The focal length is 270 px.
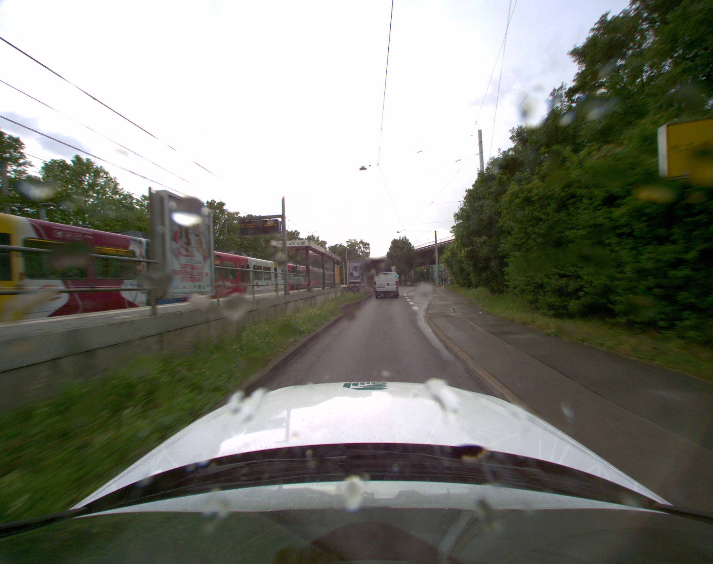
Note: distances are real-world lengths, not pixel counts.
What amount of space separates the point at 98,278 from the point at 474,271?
677 inches

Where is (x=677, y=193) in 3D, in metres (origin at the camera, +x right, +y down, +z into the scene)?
(4.87, -1.32, 4.12)

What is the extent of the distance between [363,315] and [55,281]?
997cm

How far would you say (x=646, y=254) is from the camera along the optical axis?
4.45 m

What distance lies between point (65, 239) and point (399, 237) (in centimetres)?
6348

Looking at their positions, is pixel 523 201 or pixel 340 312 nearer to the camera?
pixel 523 201

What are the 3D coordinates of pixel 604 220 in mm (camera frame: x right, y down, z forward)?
(4605, -1117, 5052)

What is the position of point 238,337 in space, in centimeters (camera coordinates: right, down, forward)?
(-271, 123, 587)

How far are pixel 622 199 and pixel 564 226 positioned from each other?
175 centimetres

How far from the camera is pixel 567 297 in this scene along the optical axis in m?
6.74

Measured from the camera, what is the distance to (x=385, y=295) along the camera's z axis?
23.2 metres

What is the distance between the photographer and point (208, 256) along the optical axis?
575cm

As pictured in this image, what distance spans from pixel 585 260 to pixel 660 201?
235 cm

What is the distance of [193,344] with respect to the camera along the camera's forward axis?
16.5 feet

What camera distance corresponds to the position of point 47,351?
109 inches

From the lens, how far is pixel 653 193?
4.35 metres

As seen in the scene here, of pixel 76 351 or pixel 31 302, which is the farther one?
pixel 31 302

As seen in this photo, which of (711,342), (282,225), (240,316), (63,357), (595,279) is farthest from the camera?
(282,225)

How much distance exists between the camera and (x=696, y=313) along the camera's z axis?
416 cm

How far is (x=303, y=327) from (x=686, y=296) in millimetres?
7412

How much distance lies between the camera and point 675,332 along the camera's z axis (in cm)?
432

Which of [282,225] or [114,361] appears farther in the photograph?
[282,225]

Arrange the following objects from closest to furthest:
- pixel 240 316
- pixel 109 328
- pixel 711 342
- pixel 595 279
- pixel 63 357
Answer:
pixel 63 357 < pixel 109 328 < pixel 711 342 < pixel 595 279 < pixel 240 316
